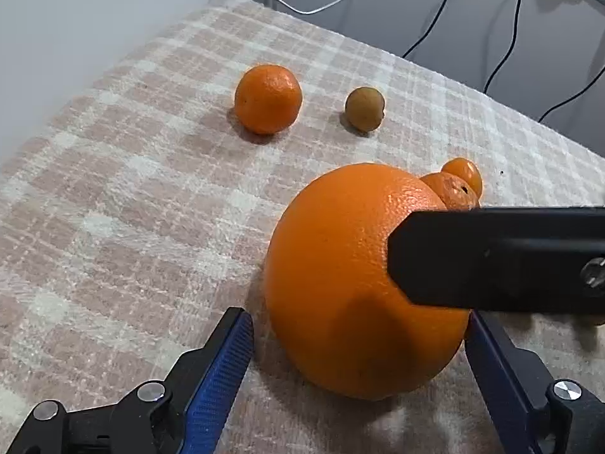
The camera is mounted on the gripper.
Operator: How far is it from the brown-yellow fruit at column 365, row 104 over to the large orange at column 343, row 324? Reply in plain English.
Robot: The 3D distance between the brown-yellow fruit at column 365, row 104 and the large orange at column 343, row 324 comes to 15.9 cm.
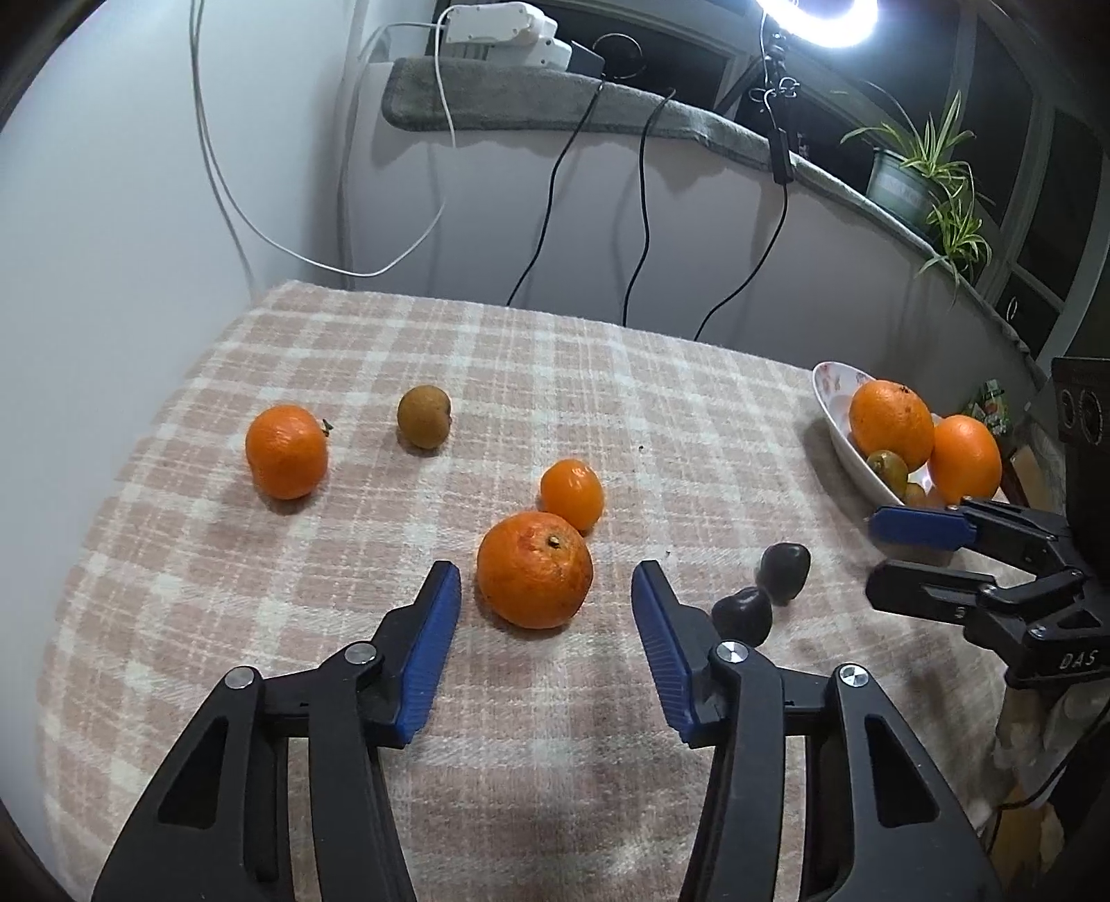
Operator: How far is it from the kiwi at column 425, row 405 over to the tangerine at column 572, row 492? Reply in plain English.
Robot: The 3D distance between the kiwi at column 425, row 405 and the tangerine at column 572, row 492 comes to 7.1 cm.
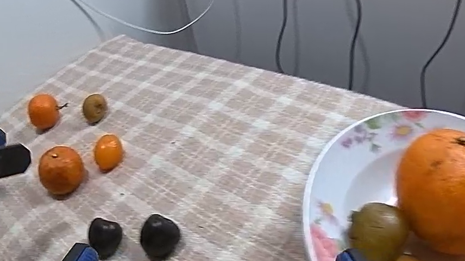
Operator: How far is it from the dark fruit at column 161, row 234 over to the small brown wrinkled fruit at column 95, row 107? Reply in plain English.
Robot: The 3D distance between the dark fruit at column 161, row 234 and the small brown wrinkled fruit at column 95, row 107 comes to 17.1 cm.
